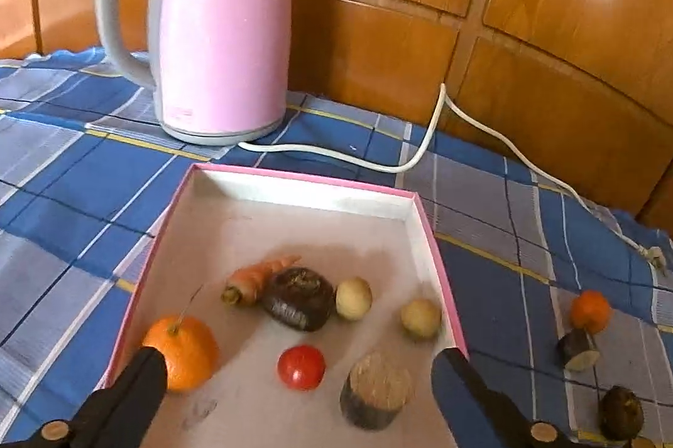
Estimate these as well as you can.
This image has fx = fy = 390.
- To correct an aim that landed on the small orange at (589,312) when the red tomato at (302,362) was the target, which way in the image should it move, right or left?
(A) left (B) right
- (A) left
- To push the red tomato at (302,362) away from the small orange at (589,312), should I put my hand on the right or left side of the red tomato at (302,362), as seen from the camera?
(A) right (B) left
- (A) right
